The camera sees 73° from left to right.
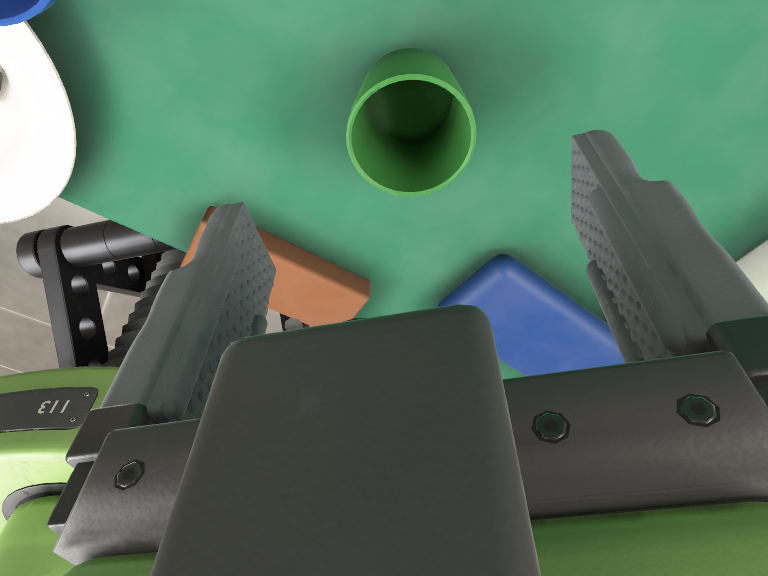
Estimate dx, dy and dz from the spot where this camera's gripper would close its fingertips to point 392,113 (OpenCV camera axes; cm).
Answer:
(-0.2, -8.0, 15.0)

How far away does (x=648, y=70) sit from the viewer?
291 millimetres

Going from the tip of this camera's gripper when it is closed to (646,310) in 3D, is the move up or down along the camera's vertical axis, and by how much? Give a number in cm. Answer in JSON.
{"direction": "down", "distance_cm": 2.8}

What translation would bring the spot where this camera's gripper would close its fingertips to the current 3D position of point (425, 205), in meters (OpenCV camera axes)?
(0.021, -0.033, 0.197)

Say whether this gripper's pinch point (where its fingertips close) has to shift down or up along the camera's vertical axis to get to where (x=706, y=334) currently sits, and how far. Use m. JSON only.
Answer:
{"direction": "down", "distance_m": 0.031}

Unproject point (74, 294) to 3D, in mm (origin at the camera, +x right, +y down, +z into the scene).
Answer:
(-333, 7, 554)

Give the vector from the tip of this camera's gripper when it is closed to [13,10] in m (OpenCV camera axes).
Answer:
(-0.169, -0.097, 0.069)

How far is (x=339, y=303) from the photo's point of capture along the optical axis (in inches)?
15.20

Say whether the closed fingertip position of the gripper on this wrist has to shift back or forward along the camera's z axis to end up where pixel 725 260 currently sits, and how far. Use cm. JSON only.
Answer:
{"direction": "back", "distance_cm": 6.3}

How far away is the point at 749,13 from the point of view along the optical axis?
0.888 feet

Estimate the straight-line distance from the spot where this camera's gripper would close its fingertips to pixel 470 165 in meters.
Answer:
0.191

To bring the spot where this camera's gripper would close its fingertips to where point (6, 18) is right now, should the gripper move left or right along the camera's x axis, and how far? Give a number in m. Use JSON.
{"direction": "left", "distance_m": 0.165}

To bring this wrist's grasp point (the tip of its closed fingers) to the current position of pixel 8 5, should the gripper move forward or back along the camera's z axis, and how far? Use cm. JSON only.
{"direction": "forward", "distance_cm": 7.3}

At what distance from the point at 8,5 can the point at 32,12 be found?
29 millimetres

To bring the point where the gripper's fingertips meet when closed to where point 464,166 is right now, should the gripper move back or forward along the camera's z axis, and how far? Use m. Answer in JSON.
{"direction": "forward", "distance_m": 0.114}

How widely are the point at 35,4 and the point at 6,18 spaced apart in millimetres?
16

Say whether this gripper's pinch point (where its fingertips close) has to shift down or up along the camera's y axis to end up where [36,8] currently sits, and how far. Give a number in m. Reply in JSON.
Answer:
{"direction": "up", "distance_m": 0.091}

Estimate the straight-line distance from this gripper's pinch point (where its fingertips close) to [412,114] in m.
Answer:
0.170

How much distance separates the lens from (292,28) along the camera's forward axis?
27.9 centimetres
